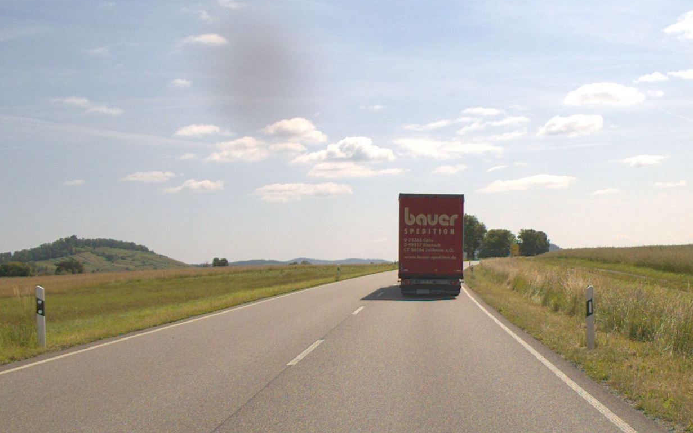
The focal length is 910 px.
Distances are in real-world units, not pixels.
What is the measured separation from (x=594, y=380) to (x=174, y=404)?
5272 millimetres

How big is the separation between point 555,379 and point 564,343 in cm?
428

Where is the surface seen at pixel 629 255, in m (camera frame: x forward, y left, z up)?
(61.87, -19.62, -2.58)

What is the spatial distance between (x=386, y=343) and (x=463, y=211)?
61.1 ft

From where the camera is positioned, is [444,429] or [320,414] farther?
[320,414]

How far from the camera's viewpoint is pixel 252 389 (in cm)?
1068

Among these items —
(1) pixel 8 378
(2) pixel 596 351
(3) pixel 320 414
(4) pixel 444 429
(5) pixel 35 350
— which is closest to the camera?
(4) pixel 444 429

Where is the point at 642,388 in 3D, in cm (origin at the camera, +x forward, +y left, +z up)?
(1039, -347, -192)

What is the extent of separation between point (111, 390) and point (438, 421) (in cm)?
429

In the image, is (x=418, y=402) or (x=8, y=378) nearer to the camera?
(x=418, y=402)

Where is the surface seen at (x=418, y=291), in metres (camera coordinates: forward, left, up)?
(34.90, -2.79, -2.77)

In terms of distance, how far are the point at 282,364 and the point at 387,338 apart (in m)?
4.55

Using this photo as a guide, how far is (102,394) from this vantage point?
10.5m

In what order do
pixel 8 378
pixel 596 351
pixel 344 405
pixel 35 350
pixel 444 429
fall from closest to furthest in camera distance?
pixel 444 429, pixel 344 405, pixel 8 378, pixel 596 351, pixel 35 350

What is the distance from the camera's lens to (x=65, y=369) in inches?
516

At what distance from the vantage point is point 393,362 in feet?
43.7

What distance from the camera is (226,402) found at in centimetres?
972

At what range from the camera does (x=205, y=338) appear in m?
17.6

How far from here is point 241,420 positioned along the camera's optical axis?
8581 mm

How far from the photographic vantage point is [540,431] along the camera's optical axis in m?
8.00

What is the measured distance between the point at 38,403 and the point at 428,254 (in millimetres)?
25667

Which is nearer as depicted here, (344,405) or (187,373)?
(344,405)

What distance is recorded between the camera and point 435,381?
37.0ft
